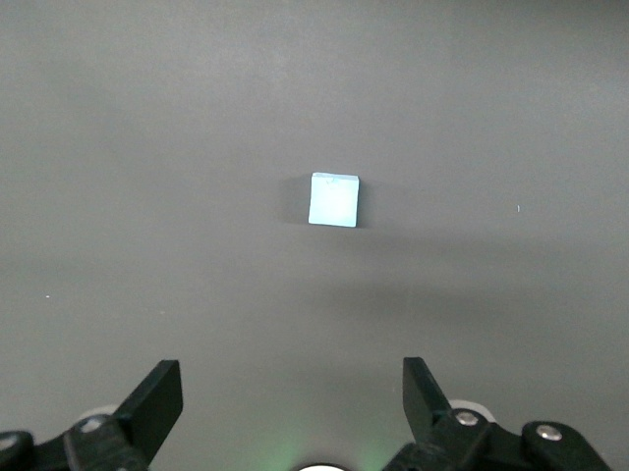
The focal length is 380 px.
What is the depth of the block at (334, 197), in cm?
47.1
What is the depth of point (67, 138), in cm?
52.8
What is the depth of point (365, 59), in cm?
48.1
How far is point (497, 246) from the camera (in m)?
0.535
